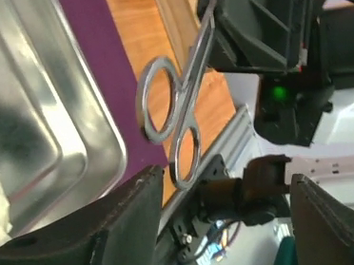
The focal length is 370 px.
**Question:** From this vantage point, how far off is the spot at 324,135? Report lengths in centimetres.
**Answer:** 35.3

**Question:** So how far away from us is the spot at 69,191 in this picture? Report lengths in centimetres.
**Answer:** 36.1

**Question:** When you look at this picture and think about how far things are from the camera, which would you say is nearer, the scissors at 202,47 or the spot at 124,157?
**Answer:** scissors at 202,47

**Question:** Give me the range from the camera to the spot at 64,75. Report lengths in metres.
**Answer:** 0.358

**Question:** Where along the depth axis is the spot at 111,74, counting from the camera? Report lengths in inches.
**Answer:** 17.5

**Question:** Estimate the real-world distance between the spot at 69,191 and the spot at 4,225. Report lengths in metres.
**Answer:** 0.069

